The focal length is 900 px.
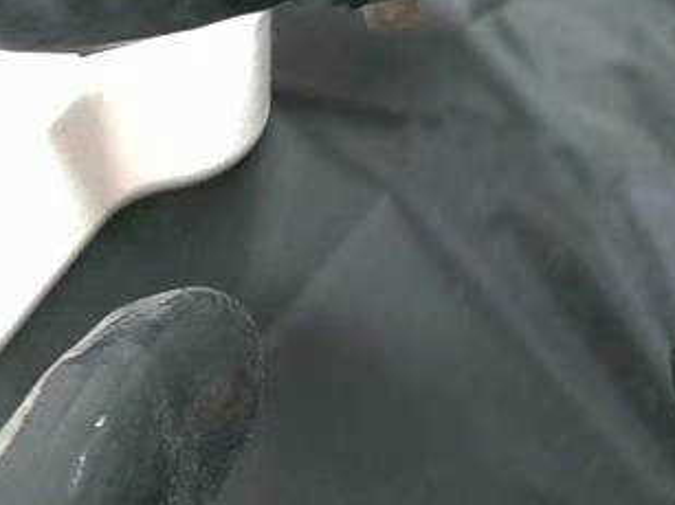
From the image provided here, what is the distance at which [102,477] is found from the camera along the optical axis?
0.06 m

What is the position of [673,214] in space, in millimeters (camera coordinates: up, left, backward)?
(9, -76, -195)

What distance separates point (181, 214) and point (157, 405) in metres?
0.11

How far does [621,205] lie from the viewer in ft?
0.64

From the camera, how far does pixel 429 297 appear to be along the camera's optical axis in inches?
6.82

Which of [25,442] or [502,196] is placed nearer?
[25,442]

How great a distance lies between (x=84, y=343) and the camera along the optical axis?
0.275ft

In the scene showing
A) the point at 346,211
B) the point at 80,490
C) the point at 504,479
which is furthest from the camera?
the point at 346,211

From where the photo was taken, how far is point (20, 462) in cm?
6.4

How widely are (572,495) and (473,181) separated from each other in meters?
0.07

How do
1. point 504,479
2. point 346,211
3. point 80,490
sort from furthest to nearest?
point 346,211 → point 504,479 → point 80,490

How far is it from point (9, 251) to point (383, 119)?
90mm

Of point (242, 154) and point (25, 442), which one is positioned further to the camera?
point (242, 154)

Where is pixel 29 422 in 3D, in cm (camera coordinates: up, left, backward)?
(-1.3, 2.3, -6.8)

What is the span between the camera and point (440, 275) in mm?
177

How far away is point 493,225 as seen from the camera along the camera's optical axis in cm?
18.6

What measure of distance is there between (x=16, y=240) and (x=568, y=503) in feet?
0.34

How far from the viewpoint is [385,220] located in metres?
0.19

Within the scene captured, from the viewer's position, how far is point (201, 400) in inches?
3.27

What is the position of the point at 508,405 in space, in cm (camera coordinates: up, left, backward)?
(-2.8, -3.1, -15.8)

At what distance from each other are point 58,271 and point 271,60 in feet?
0.27

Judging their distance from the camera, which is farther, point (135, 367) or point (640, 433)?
point (640, 433)

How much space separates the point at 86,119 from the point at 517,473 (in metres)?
0.11
